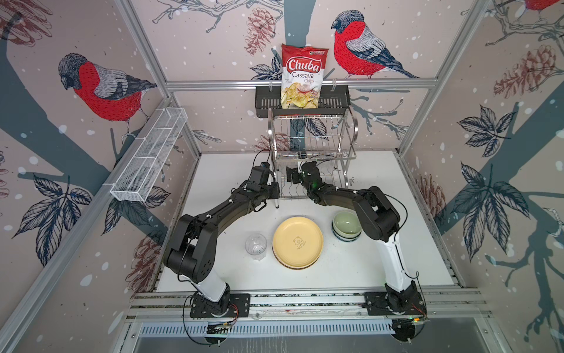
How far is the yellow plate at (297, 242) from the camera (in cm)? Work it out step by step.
Physical size ≈ 20.8 cm
Edges: (271, 242), (323, 242)
Size in the image = 323 - 271 = 52 px
Focal length ≈ 210 px
Distance = focal length * physical size / size in the image = 210 * 20.8 / 52 = 84.0 cm
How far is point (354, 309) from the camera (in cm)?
73.9
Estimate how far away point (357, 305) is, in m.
0.760
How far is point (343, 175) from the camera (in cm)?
94.5
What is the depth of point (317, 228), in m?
0.871
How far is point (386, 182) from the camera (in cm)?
109.5
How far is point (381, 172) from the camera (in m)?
1.144
